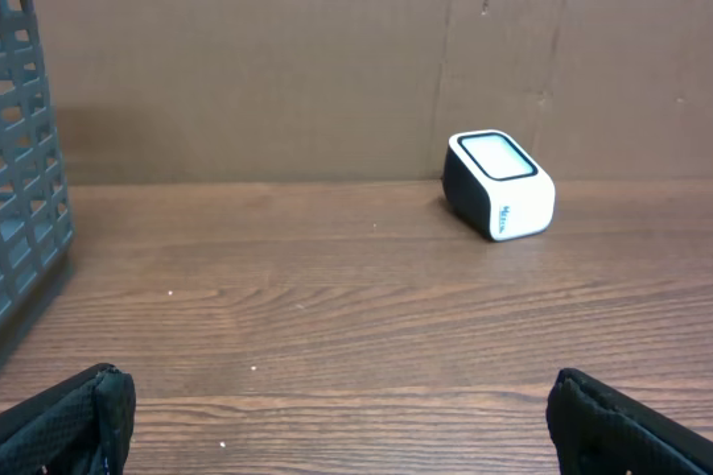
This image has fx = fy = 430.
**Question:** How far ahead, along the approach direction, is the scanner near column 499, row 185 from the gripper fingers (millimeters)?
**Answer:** ~368 millimeters

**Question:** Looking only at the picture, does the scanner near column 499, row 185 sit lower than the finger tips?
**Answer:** no

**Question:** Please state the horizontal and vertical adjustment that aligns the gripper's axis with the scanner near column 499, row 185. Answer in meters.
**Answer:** right: 0.179 meters; down: 0.079 meters

